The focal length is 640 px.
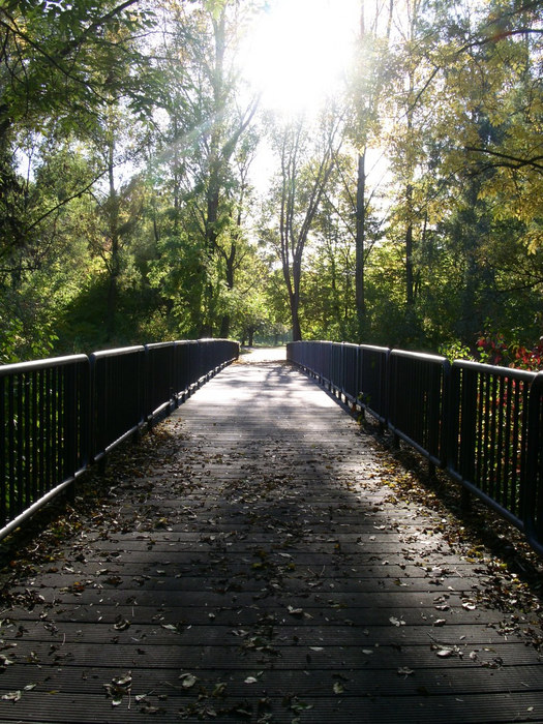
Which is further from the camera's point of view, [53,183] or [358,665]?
[53,183]

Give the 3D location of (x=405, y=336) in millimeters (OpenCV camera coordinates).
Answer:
(4702, -886, 22328)

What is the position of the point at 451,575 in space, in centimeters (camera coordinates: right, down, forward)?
(107, 127, 380)

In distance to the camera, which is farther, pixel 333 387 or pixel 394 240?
pixel 394 240

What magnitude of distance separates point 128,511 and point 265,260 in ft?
140

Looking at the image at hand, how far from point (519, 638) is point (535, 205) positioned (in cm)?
954

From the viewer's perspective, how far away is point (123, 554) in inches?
161

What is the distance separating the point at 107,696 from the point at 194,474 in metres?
3.83

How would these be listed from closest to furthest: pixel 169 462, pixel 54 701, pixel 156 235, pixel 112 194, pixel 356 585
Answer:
pixel 54 701, pixel 356 585, pixel 169 462, pixel 112 194, pixel 156 235

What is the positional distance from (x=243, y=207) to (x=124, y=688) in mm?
40276

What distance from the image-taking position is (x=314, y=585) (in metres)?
3.62

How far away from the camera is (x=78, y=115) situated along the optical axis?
8773 millimetres

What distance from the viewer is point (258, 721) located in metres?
2.38

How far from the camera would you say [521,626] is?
124 inches

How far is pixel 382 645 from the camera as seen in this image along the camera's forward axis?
2.95 m

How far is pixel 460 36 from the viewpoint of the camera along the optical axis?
1039 cm

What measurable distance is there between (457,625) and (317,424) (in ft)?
21.9

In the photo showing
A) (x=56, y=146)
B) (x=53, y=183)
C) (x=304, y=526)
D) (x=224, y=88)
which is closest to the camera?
(x=304, y=526)

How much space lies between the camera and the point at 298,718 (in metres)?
2.40

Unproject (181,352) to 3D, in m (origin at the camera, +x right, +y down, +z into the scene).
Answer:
(-1.65, -0.18, 11.70)

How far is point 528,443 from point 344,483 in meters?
2.64

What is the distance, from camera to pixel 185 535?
4484mm

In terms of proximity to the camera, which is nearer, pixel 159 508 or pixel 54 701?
pixel 54 701
